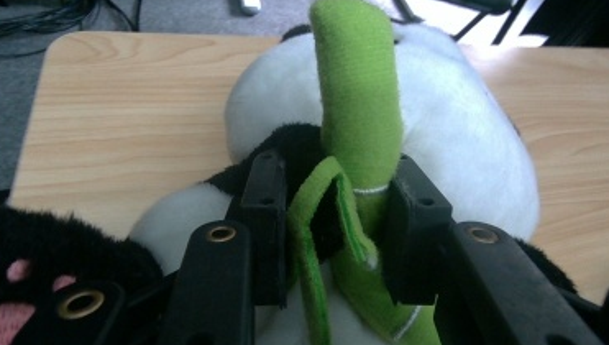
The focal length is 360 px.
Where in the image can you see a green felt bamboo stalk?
[358, 109]

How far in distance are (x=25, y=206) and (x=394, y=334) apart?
0.660 ft

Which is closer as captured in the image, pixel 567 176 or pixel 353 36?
pixel 353 36

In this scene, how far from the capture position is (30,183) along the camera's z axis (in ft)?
0.643

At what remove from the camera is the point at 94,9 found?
1.199m

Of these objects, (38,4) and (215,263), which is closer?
(215,263)

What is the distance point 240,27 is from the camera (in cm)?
130.9

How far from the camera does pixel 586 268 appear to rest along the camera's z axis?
24.0 centimetres

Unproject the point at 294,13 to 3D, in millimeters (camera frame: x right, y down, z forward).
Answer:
(-41, -640, 1425)

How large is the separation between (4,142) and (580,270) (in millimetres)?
1172

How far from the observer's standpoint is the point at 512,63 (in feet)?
1.205

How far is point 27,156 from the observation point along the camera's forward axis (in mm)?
204

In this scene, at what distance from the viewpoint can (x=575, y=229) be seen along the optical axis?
258 mm

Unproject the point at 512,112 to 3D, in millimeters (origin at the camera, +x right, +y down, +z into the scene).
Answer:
(186, -54, 320)

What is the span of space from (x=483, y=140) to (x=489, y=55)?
1.047 ft

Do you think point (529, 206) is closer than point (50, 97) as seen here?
Yes

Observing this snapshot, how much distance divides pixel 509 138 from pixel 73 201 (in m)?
0.212

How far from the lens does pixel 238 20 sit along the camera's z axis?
1.333 metres
